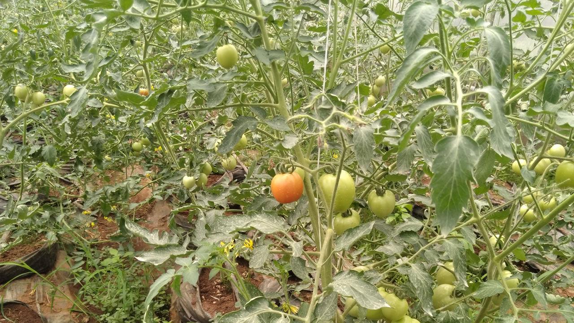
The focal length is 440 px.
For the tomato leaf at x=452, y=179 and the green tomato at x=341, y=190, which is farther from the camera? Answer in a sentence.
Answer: Of the tomato leaf at x=452, y=179 and the green tomato at x=341, y=190, the one sitting further away is the green tomato.
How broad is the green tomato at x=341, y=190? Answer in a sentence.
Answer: A grasp on the green tomato at x=341, y=190 requires a jaw opening of about 0.055 meters.
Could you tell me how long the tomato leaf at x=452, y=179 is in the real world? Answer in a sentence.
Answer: The object referred to as the tomato leaf at x=452, y=179 is roughly 0.099 meters long.
